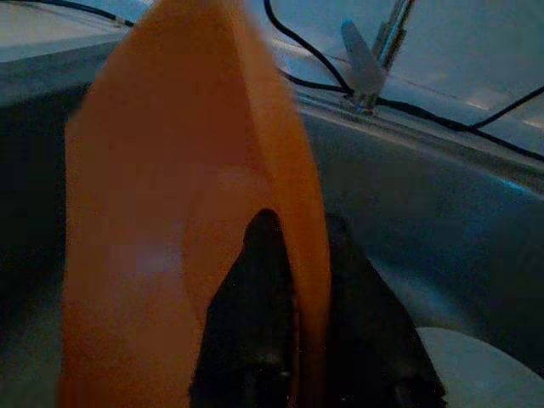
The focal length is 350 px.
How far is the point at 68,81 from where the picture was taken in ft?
0.784

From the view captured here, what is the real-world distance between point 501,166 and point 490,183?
1.12 inches

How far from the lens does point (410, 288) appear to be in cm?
37.8

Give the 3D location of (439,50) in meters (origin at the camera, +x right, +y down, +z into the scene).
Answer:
(0.192, -0.169, 0.381)

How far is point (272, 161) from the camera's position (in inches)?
2.61

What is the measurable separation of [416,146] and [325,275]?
31.7 centimetres

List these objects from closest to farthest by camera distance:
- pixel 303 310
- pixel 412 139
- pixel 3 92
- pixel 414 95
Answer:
pixel 303 310 < pixel 3 92 < pixel 412 139 < pixel 414 95

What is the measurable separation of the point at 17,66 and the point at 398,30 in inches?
12.71

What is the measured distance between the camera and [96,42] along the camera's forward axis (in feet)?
1.057

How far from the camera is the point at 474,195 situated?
0.338 m

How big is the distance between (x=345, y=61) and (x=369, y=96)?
2.81 inches

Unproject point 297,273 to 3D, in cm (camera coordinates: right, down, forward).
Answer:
(0.5, 1.3, 6.2)

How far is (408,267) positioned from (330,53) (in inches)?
10.31

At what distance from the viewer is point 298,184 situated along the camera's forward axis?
66mm

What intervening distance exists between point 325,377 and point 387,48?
0.354m

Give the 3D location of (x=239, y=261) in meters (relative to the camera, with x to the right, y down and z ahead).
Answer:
(-0.006, 0.012, 0.068)

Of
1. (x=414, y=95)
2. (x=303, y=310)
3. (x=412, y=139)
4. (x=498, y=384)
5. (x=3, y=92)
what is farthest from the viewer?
(x=414, y=95)

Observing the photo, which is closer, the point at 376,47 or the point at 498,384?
the point at 498,384

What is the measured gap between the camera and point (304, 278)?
0.061 meters

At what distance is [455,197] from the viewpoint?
34.4 cm

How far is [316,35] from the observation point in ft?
1.268

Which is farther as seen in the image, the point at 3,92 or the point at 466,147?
the point at 466,147

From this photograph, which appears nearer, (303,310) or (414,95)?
(303,310)
